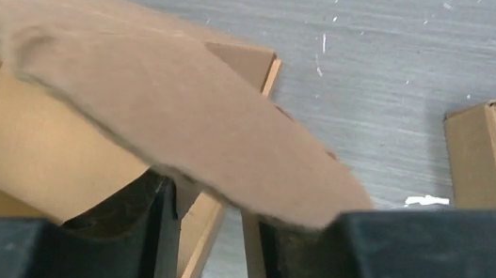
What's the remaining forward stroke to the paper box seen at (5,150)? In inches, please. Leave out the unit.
4.1
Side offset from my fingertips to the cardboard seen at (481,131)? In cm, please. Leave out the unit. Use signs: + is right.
+18.1
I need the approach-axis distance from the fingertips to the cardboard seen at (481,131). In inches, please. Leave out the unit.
2.5
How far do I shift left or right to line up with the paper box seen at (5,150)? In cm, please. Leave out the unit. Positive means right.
-19.0
